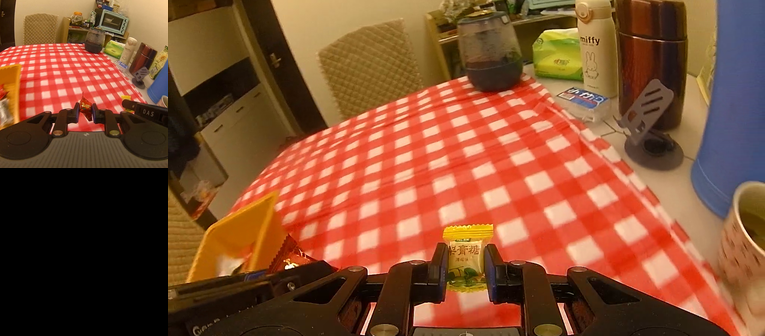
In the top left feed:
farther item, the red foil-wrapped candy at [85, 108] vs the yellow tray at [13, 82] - the yellow tray
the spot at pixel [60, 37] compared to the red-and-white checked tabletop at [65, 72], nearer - the red-and-white checked tabletop at [65, 72]
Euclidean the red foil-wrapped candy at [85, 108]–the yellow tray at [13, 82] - 31 centimeters
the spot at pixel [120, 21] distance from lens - 110 centimeters
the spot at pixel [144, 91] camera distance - 42 centimeters
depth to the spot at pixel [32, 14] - 78 centimeters
